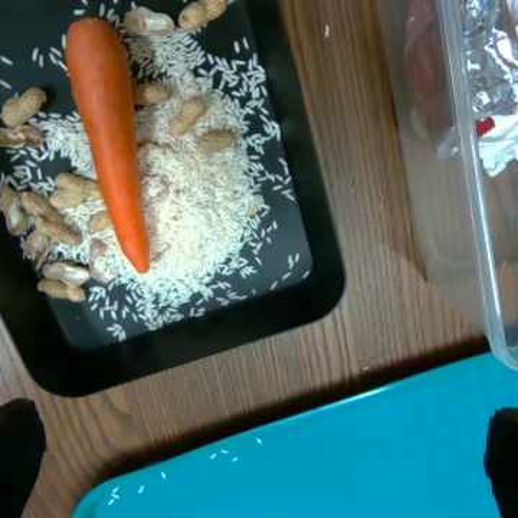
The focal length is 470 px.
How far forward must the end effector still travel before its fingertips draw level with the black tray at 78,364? 6.4 inches from the fingertips.
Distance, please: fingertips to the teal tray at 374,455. 11.6 inches away.
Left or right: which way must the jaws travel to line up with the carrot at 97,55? I'd say left.
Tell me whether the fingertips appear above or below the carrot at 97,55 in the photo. In the photo, the fingertips are below the carrot at 97,55.
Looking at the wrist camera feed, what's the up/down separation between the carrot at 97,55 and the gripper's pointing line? Around 2.4 inches up, I think.
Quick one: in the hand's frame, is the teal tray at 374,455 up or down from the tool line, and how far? Shift 8.5 inches down.
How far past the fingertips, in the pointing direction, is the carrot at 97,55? Roughly 7.0 inches.
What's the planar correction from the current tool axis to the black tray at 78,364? You'd move 4.6 inches left and 4.5 inches down.
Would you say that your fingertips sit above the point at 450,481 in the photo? Yes.
